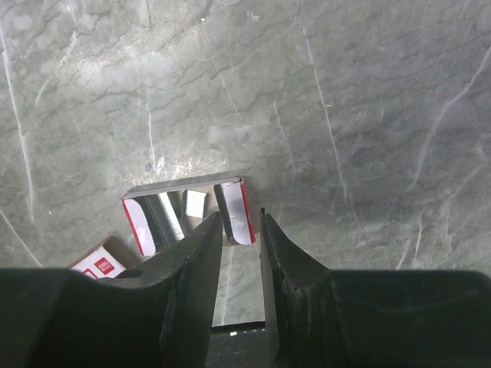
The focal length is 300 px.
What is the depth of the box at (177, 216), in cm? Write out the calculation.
Physical span ≈ 6.8 cm
Edge pixels: (130, 223), (247, 207)
Span in the image = √((247 − 130)² + (223 − 207)²) = 118 px
Depth = focal length × physical span ÷ span in the image = 300 × 6.8 ÷ 118 = 17.3 cm
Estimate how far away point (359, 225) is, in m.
0.168
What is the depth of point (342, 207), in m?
0.165
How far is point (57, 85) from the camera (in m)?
0.154
